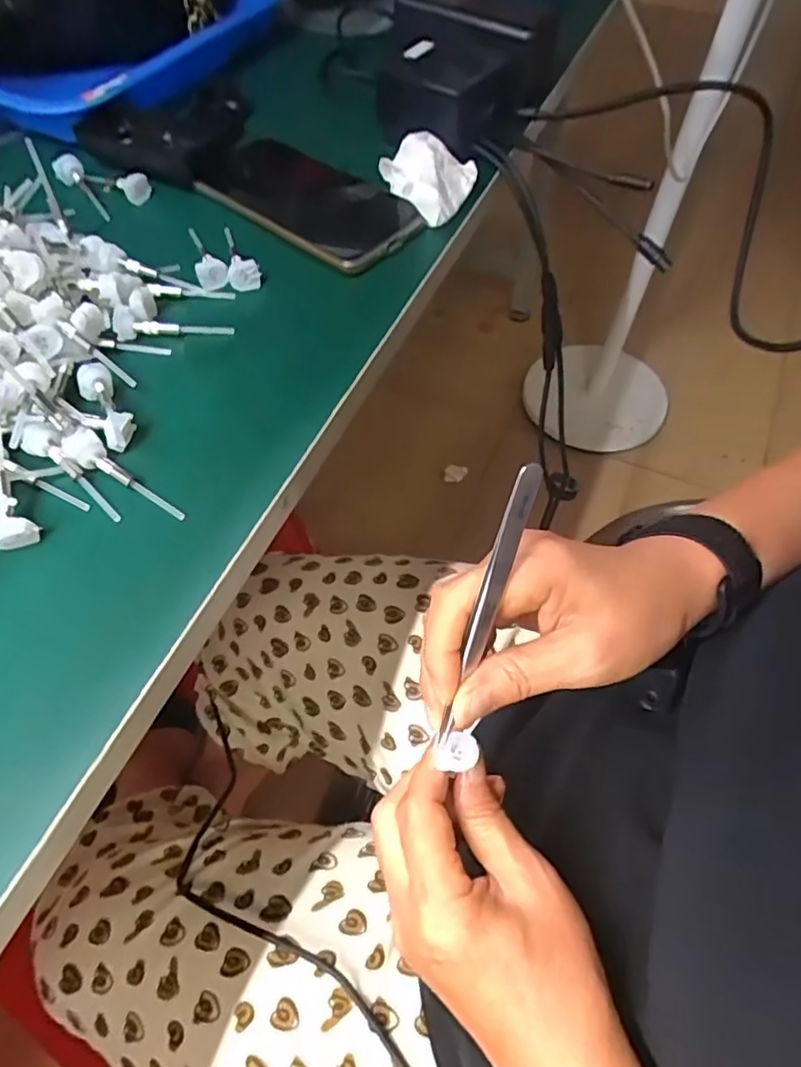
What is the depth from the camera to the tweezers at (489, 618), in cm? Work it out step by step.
Opposite edges: (532, 463), (443, 738)
True span across the line of sight ≈ 11.5 cm
Span in the image = √((532 - 443)² + (738 - 463)²) = 289 px
Focal length ≈ 600 px
Distance from the camera = focal length × true span / span in the image = 600 × 11.5 / 289 = 23.9 cm
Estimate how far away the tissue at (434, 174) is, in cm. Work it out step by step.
Opposite edges: (380, 158), (449, 221)
True span across the line of sight ≈ 6.1 cm
Span in the image = √((449 - 380)² + (221 - 158)²) = 93 px
Distance from the camera = focal length × true span / span in the image = 600 × 6.1 / 93 = 39.4 cm
